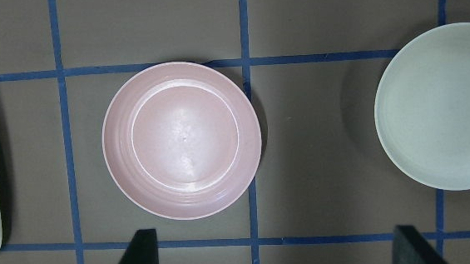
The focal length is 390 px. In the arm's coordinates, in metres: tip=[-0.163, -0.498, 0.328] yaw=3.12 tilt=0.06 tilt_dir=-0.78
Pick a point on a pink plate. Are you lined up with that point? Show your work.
Pink plate: pixel (182, 131)
Where the gripper would land: (265, 122)
Gap right in the image: about -0.110 m
Gap up in the image: about -0.009 m
Image right, in the arm's axes = (cos(yaw), sin(yaw)) = (cos(3.12), sin(3.12)) = (-1.000, 0.022)
Image up, in the arm's axes = (-sin(yaw), cos(yaw)) = (-0.022, -1.000)
Move = gap right * image right + gap up * image up = -0.110 * (-1.000, 0.022) + (-0.009) * (-0.022, -1.000) = (0.110, 0.007) m
Target = tip + move = (-0.163, -0.498) + (0.110, 0.007) = (-0.053, -0.491) m
Distance to move = sqrt(0.110^2 + 0.007^2) = 0.110 m
Lined up (within 0.02 m)? 0.110 >= 0.02, so no
